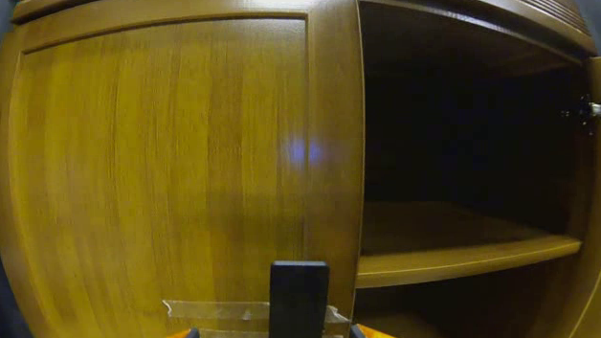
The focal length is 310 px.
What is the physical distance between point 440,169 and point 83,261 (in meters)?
0.497

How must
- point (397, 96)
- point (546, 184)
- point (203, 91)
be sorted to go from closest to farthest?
point (203, 91) → point (546, 184) → point (397, 96)

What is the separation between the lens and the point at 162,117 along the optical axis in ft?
0.514

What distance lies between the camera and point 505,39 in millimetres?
204

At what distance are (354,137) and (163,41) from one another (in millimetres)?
129

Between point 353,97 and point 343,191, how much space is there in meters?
0.063

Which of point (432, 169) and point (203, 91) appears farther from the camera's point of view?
point (432, 169)

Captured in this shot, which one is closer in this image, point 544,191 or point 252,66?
point 252,66

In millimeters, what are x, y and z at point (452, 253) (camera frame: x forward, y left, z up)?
(206, -117, -70)

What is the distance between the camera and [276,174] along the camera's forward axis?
17.0 cm

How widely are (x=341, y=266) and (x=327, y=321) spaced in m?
0.042

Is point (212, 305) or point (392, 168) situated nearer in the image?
point (212, 305)

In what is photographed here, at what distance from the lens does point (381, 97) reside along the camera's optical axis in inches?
18.45

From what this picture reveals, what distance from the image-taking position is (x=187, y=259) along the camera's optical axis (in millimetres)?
166

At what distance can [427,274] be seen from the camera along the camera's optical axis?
0.180 metres

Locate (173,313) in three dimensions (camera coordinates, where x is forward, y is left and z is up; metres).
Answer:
(0.167, 0.083, -0.106)

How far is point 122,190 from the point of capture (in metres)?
0.156

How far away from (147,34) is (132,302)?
0.630ft

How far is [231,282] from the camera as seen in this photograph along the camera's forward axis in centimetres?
17.1

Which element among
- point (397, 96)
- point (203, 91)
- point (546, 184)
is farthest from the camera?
point (397, 96)

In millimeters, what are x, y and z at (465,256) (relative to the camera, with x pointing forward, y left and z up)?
(196, -124, -70)

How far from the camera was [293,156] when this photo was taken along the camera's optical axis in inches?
6.71

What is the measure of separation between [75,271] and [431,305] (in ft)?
1.865
